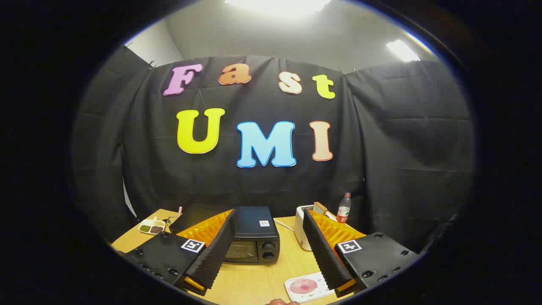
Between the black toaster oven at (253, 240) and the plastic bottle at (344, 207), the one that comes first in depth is the black toaster oven.
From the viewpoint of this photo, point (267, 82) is 86cm away.
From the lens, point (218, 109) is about 79cm away.
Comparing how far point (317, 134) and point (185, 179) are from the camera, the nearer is point (185, 179).
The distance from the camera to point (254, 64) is 85cm.
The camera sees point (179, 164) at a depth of 73cm.
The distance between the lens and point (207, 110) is 78cm.
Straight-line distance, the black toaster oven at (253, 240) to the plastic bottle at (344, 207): 49cm.
